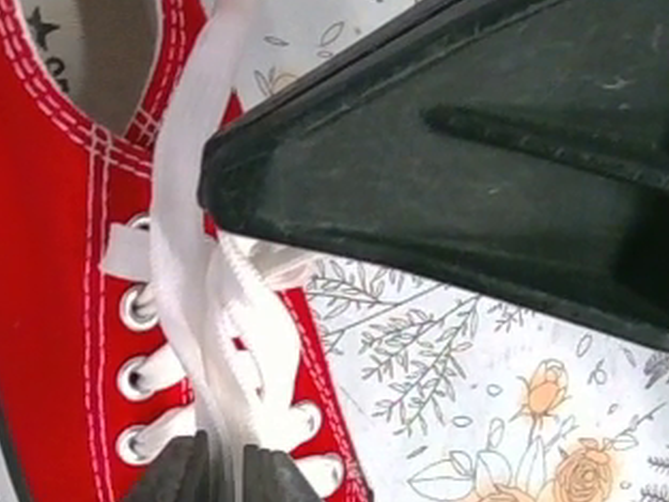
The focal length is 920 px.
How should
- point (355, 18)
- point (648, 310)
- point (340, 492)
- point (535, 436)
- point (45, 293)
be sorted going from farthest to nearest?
point (535, 436)
point (355, 18)
point (340, 492)
point (45, 293)
point (648, 310)

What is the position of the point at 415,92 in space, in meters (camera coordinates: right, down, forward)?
(0.011, -0.022, 0.136)

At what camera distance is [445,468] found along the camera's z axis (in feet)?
0.976

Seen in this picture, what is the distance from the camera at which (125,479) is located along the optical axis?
0.646 ft

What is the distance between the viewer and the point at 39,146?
0.572 feet

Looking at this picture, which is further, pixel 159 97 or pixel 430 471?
pixel 430 471

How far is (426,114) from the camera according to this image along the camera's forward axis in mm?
137

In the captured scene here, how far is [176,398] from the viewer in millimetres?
197

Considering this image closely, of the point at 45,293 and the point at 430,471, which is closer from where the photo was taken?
the point at 45,293

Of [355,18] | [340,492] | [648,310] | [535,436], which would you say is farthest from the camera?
[535,436]

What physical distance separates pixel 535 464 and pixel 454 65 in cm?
21.3

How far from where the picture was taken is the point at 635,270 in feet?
0.494

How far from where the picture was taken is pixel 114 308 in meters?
0.185

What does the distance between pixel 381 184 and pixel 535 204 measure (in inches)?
0.95

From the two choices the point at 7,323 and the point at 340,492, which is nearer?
the point at 7,323

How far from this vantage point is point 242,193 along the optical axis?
138 millimetres

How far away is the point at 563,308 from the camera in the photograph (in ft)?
0.477

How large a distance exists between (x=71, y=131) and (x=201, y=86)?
0.026 m

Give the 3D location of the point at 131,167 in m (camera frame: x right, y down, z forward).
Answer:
(-0.040, -0.016, 0.180)

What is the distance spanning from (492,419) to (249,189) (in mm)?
192

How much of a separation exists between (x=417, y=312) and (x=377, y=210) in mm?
151

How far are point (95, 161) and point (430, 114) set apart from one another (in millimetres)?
71

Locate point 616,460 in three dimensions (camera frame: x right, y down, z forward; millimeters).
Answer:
(100, 75, 335)
